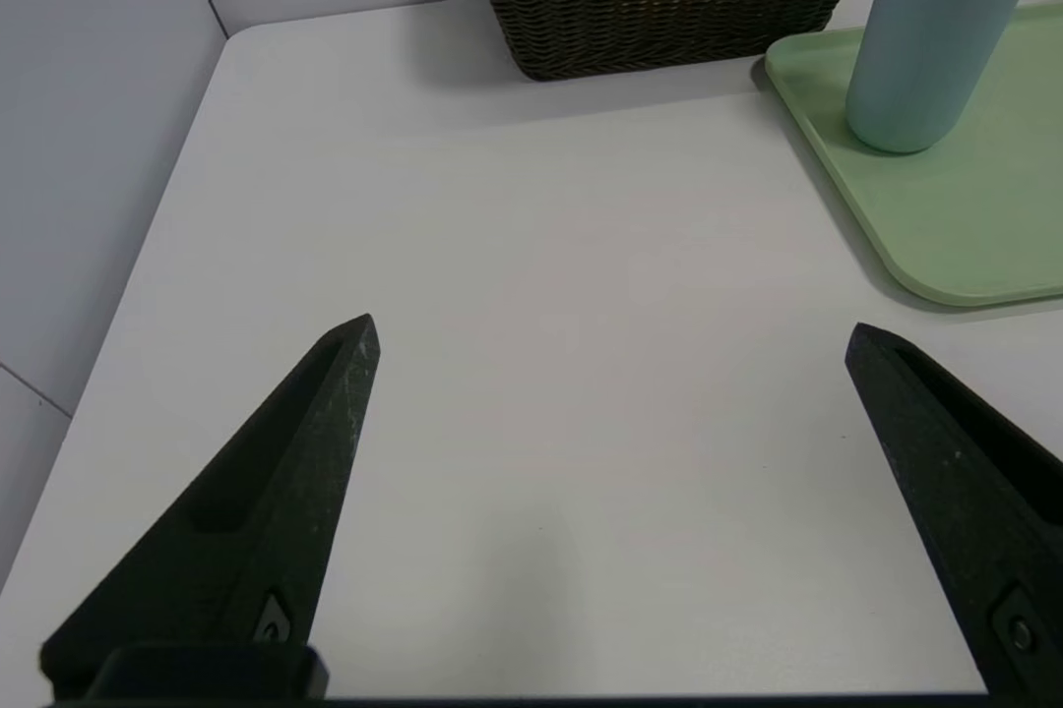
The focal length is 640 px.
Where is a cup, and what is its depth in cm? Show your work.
Pixel: (922, 69)
Edge pixels: (859, 48), (977, 84)
Size in pixels = √((977 - 859)² + (84 - 48)²) = 123 px
True size ≈ 6.7 cm
Depth = focal length × true size / size in pixels = 640 × 6.7 / 123 = 34.9 cm
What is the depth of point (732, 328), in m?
0.324
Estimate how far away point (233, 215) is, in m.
0.410
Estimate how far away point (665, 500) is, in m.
0.270
